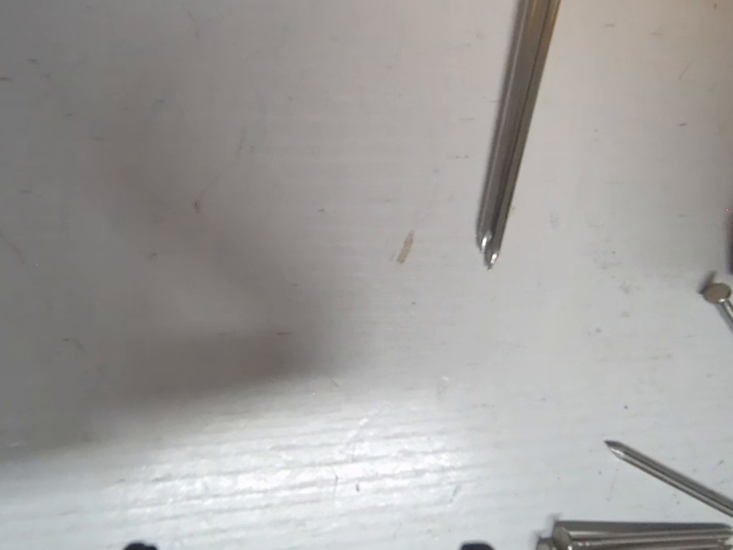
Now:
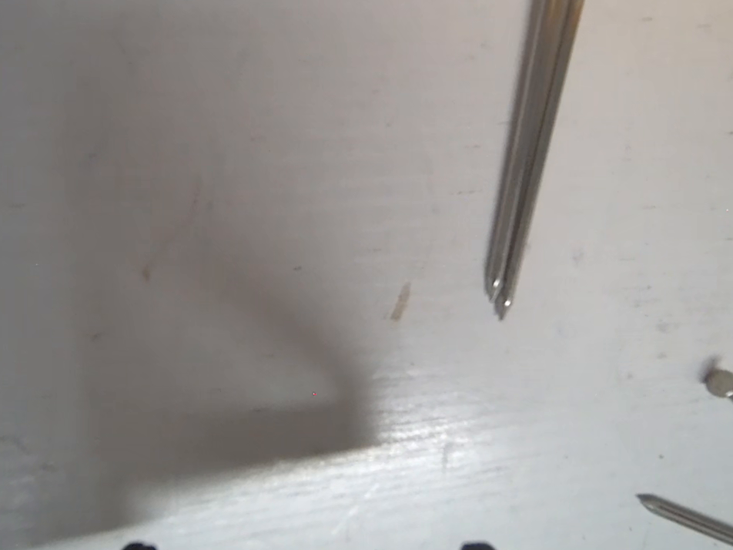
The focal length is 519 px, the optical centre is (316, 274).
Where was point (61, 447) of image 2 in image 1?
[114, 352]
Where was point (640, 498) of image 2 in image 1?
[608, 445]
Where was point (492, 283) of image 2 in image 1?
[482, 237]
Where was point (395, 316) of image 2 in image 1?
[400, 259]
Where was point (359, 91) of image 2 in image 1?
[377, 65]
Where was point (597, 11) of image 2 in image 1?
[570, 15]
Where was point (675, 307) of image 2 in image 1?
[636, 272]
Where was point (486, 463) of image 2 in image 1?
[475, 399]
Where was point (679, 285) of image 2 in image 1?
[639, 252]
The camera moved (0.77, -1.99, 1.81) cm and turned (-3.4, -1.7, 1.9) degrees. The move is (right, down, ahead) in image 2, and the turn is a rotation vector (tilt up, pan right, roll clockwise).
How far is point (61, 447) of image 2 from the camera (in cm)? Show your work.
Same point in image 1: (114, 352)
Lens distortion: small, but non-square pixels can throw off triangulation
Estimated depth ≈ 9.8 cm
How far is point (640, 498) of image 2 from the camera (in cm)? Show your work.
Same point in image 1: (608, 445)
Lens distortion: small, but non-square pixels can throw off triangulation
Estimated depth ≈ 13.7 cm
